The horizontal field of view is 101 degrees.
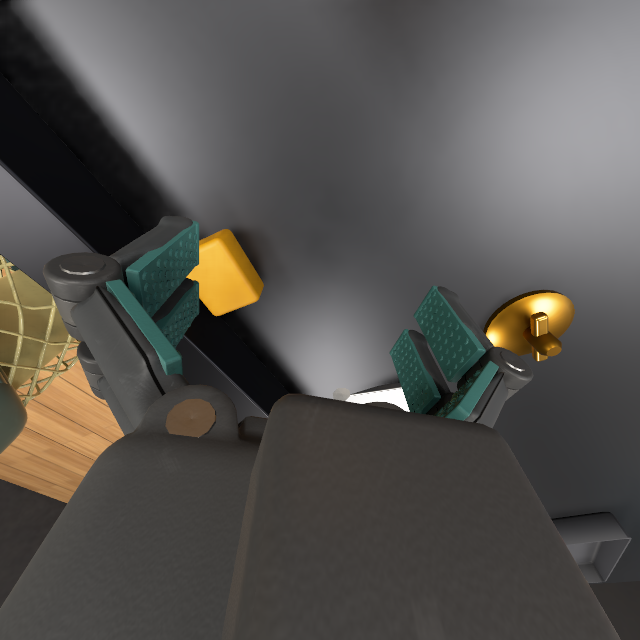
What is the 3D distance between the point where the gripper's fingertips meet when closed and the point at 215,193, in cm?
9.8

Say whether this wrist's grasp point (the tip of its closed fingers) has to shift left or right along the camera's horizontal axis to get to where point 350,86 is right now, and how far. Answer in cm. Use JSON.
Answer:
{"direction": "right", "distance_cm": 2.0}

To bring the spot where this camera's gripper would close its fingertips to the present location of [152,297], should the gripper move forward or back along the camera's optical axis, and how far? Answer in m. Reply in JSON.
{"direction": "back", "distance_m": 0.051}

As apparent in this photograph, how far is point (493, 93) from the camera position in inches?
5.36

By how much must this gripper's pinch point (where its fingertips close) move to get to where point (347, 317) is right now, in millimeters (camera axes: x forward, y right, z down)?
(86, 28, 9)

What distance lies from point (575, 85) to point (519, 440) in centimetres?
36.4

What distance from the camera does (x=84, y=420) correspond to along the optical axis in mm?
1875

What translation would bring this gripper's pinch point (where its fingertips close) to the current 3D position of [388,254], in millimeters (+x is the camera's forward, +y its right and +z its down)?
(53, 54, -37)

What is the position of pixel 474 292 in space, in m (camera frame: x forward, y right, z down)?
(0.206, 0.123, -0.022)

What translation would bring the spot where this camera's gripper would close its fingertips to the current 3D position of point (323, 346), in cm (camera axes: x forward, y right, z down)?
(10.6, 0.8, 3.6)

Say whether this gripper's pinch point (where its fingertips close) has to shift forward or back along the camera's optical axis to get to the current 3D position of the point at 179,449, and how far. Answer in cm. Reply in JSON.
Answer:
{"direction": "back", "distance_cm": 9.5}

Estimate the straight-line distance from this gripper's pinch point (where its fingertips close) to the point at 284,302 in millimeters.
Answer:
82

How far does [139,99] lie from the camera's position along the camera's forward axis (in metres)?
0.139

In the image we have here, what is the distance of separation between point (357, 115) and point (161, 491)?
0.582 feet

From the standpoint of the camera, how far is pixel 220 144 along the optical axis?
150 millimetres

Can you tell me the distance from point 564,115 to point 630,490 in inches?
23.77

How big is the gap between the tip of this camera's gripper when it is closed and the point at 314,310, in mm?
82

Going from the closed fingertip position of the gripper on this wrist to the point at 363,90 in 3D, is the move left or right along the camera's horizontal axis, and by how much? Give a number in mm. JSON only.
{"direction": "right", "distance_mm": 27}

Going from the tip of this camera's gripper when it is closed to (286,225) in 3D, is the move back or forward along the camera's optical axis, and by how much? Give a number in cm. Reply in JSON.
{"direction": "forward", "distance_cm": 4.1}

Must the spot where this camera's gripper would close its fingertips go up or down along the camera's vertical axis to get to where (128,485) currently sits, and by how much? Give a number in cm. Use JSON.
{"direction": "down", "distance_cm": 3.4}
